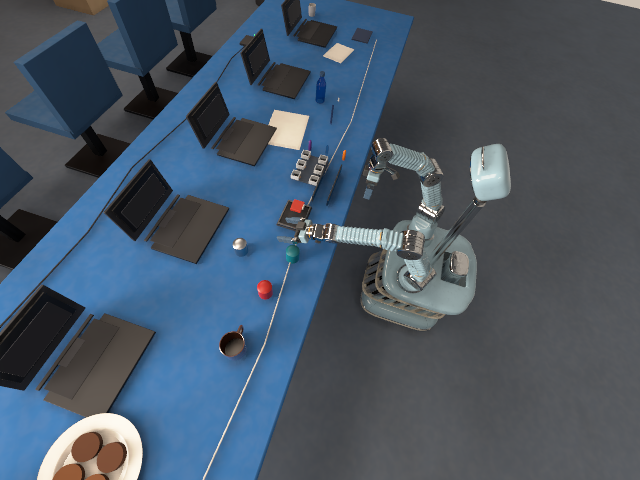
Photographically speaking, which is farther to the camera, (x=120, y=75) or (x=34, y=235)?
(x=120, y=75)

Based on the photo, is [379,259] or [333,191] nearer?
[333,191]

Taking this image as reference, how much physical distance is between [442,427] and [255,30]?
2.97 metres

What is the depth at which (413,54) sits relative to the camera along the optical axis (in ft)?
12.48

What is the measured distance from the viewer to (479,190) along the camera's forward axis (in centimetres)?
112.9

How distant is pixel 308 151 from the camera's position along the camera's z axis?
5.740 feet

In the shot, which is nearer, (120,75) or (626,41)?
(120,75)

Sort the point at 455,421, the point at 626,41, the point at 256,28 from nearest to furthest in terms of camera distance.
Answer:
the point at 455,421
the point at 256,28
the point at 626,41

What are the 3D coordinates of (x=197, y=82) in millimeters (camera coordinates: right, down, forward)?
(-786, -1011, 2040)

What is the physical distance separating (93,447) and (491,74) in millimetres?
4629

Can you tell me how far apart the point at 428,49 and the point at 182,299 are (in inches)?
161.86

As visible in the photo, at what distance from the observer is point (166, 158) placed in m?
1.69

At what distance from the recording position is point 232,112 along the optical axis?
1.92m

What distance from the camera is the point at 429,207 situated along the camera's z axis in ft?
5.38

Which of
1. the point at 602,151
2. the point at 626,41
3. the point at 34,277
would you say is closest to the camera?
the point at 34,277

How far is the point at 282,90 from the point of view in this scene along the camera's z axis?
2035 mm

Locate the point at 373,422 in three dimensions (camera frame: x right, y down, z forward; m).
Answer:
(0.300, 1.024, 1.782)

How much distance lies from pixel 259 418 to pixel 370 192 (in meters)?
0.96

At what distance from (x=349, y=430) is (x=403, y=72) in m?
3.56

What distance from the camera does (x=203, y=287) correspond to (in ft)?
4.39

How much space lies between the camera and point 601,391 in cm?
196.5

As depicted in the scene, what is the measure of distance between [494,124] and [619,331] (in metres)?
2.11

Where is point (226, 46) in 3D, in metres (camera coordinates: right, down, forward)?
(-0.669, -1.385, 2.275)
